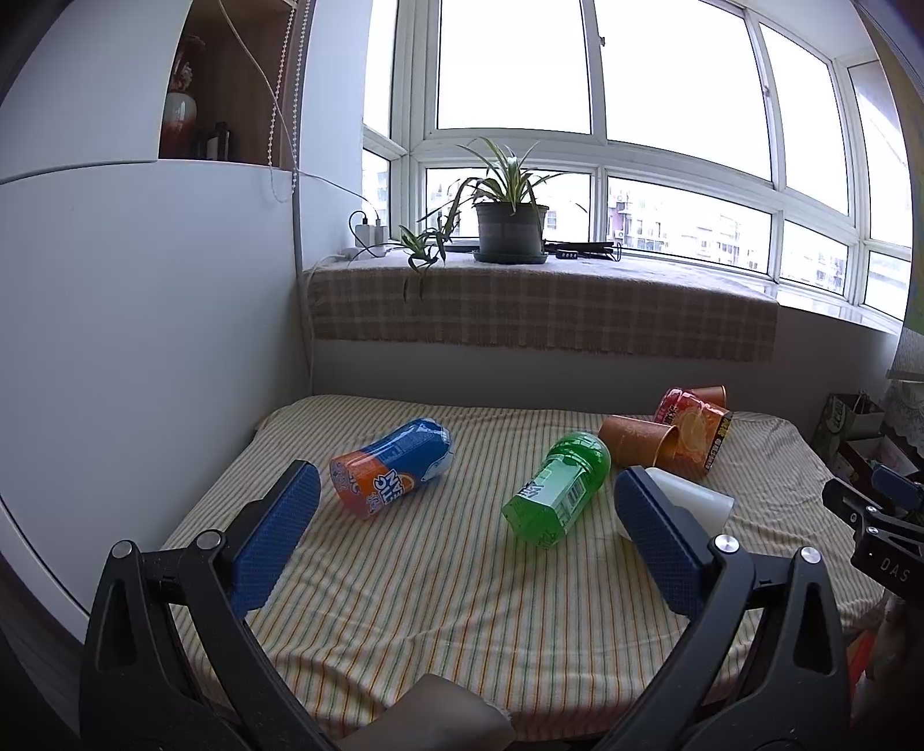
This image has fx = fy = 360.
Imagine someone sliding the copper cup located at 636,442 over to the blue-and-orange cup located at 393,465. Right or left, in the image? Format: JSON
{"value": "left"}
If the red printed cup located at 693,428 stays put, which way does the blue-and-orange cup located at 393,465 go to reach it, right or left? Format: JSON
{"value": "right"}
What camera-frame translation would place the red printed cup located at 693,428 exactly where the green cup located at 558,489 is (left/right, up/down, forward/back)? Measure in meters. Use signs: + is right and down and forward. Format: JSON
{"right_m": -0.187, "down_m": 0.031, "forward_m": -0.068}
The blue-and-orange cup located at 393,465 narrower than 0.031 m? Format: JSON
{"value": false}
